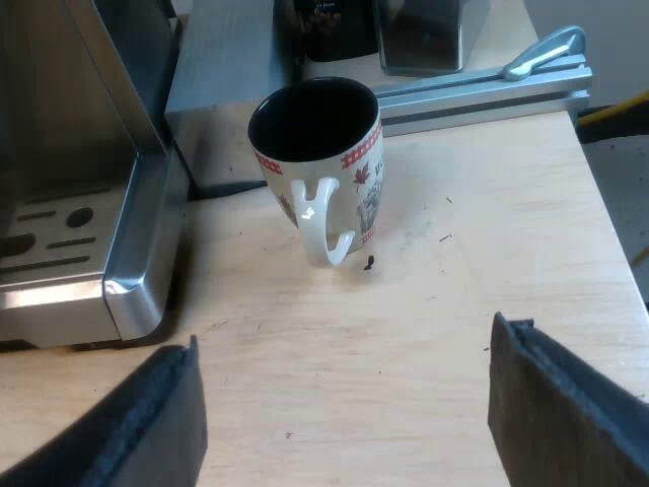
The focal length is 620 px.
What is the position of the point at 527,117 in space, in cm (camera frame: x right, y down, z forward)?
(15.7, -11.1, 50.4)

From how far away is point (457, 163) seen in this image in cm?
48.4

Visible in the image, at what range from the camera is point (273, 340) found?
1.329ft

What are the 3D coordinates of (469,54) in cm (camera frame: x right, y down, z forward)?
(12.0, -17.7, 55.1)

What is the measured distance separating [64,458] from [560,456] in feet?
0.218

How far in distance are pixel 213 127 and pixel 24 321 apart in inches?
7.13

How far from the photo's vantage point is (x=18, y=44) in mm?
394

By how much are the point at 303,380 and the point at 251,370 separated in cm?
3.6

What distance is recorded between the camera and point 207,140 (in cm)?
46.0

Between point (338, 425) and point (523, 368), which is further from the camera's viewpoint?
point (338, 425)

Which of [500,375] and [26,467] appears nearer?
[26,467]

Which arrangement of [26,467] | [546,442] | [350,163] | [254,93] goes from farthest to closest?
1. [254,93]
2. [350,163]
3. [546,442]
4. [26,467]

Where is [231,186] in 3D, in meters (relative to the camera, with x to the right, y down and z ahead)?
(-0.081, -0.055, 0.494)

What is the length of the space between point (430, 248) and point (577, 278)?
9.7 cm

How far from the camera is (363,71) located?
578 mm

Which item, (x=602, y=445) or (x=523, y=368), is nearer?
(x=602, y=445)

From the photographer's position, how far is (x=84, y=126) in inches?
17.32

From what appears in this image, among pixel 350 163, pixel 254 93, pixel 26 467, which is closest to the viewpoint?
pixel 26 467

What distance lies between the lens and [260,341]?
407 millimetres

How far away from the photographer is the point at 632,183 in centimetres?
158.0

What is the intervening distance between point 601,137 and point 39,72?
1.570 meters

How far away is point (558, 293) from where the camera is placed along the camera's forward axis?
390 millimetres

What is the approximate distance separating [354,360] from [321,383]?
0.080 ft
